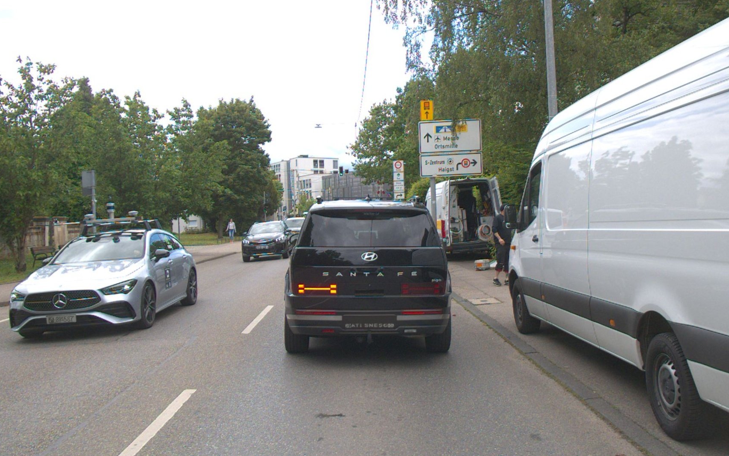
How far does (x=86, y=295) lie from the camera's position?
389 inches

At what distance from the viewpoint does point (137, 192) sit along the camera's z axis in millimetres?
31621

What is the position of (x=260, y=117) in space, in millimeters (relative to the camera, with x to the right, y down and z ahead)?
(-9019, -9140, 59772)

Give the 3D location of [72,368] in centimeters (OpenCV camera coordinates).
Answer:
(-312, 143, 745)

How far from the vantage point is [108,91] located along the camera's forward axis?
2965cm

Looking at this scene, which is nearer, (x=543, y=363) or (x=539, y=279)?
(x=543, y=363)

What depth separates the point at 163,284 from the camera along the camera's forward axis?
10.9 meters

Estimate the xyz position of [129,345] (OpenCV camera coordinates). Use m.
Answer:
(-2.99, 1.42, 8.85)

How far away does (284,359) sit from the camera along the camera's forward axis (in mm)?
7379

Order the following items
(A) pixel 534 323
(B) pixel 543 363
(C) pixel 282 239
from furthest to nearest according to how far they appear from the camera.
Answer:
(C) pixel 282 239 > (A) pixel 534 323 > (B) pixel 543 363

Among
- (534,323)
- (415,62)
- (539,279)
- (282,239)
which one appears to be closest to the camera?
(539,279)

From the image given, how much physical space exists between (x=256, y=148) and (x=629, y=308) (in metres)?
55.9

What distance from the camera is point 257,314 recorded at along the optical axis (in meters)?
11.1

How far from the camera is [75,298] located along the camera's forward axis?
31.9 feet

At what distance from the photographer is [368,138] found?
62.9 meters

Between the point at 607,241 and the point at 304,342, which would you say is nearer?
the point at 607,241

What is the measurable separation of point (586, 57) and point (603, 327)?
45.7ft

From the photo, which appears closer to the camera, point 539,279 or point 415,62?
point 539,279

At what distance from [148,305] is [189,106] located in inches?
993

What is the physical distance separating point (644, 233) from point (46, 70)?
780 inches

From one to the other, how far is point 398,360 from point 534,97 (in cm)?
1320

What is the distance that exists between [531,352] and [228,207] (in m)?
52.5

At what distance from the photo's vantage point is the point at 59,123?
69.3 ft
